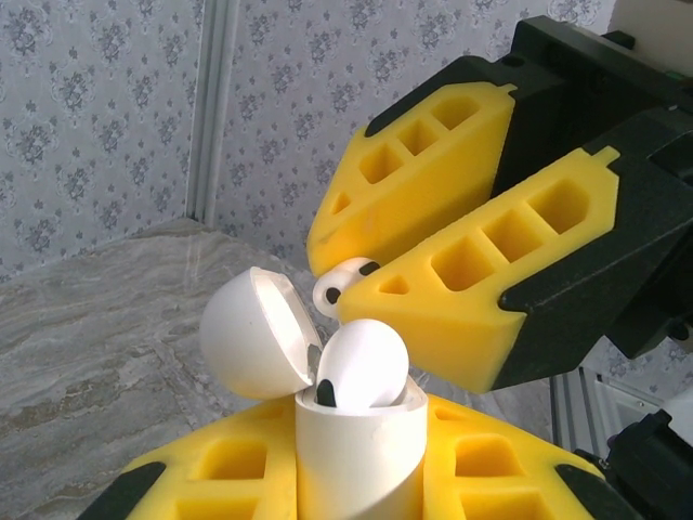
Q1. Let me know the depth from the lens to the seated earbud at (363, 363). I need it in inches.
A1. Depth: 2.6 inches.

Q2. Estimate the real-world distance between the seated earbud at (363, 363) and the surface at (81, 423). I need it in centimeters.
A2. Roughly 43.6 centimeters.

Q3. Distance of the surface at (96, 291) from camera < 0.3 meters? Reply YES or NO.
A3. NO.

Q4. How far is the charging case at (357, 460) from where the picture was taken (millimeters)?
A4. I'd say 59 millimeters.

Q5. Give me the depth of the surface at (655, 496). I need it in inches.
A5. 13.1 inches or so.

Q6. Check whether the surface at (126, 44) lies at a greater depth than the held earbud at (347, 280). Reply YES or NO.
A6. YES.

